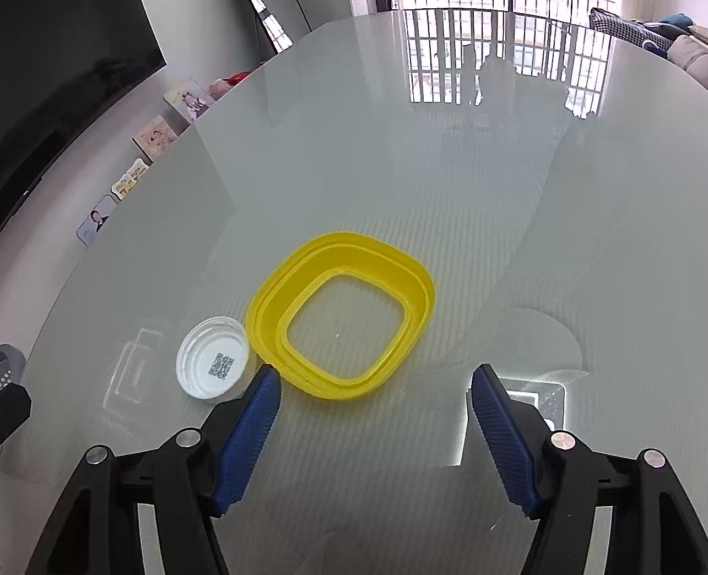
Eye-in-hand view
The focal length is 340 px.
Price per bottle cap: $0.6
Q1. How far are the white round cap seen at (x=213, y=358) and pixel (x=179, y=316) from each other?
A1. approx. 4.6 centimeters

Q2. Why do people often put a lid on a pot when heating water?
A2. A lid keeps heat and steam in, so the water boils sooner.

Q3. Depth of pixel (x=148, y=524) from the viewer?
A3. approx. 10.7 centimeters

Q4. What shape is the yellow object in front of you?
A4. It's a rounded square with an open-looking middle.

Q5. The white round cap seen at (x=213, y=358) is how far from the camera?
A5. approx. 14.6 centimeters

Q6. Give the 3D distance separating pixel (x=148, y=524) and pixel (x=188, y=55).
A6. approx. 164.7 centimeters

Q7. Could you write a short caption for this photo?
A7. A gripper reaches toward two small items on a glossy tabletop.

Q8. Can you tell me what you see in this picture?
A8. A yellow ring-like object and a small white round cap lie on a shiny light grey surface in front of a black and blue gripper, with a dark screen and a bright window in the background.

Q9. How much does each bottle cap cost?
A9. $0.6

